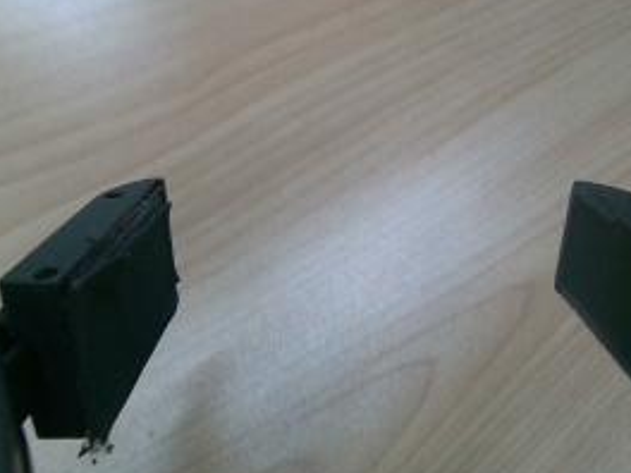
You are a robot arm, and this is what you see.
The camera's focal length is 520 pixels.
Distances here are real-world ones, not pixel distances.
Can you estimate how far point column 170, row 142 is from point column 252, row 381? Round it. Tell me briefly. Just about 8 cm.
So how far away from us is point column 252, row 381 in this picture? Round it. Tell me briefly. 13 cm or so.
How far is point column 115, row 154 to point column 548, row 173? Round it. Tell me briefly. About 14 cm, straight-line.
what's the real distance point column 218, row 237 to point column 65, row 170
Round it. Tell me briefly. Looks like 5 cm.
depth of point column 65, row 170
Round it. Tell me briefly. Roughly 16 cm from the viewpoint.
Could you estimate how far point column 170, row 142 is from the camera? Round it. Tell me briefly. 17 cm, roughly.
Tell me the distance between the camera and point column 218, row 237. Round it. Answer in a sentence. Its depth is about 15 cm.
